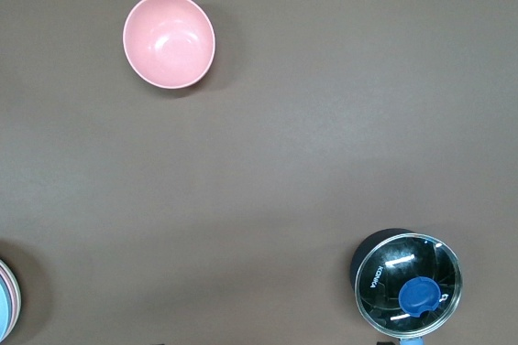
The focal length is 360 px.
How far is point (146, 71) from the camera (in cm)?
53.9
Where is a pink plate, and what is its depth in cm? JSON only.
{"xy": [168, 34], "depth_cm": 54.8}
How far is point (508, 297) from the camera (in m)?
0.649
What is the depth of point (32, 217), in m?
0.607
